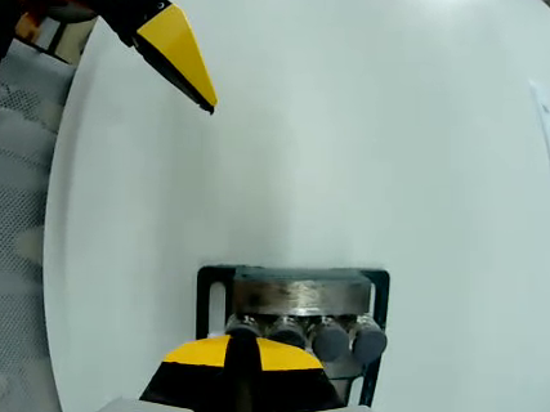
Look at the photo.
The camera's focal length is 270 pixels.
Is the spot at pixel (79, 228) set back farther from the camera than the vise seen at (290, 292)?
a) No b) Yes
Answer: b
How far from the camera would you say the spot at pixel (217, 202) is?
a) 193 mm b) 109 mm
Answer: a
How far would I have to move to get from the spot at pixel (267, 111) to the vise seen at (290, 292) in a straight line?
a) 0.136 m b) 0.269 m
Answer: a
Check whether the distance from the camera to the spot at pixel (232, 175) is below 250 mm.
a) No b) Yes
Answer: b
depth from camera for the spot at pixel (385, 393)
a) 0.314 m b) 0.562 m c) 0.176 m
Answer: c
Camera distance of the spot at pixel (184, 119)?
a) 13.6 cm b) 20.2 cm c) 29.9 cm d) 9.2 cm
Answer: b
